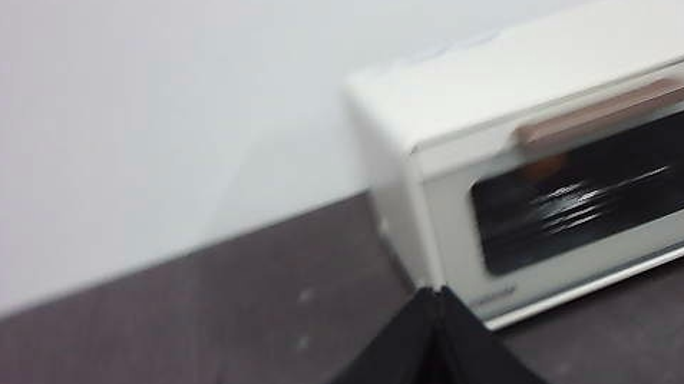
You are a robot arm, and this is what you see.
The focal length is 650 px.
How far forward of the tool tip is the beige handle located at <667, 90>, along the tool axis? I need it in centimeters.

36.0 cm.

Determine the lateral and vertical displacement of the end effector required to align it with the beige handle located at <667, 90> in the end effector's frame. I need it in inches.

The gripper should go 6.6 in to the right and 1.4 in down.

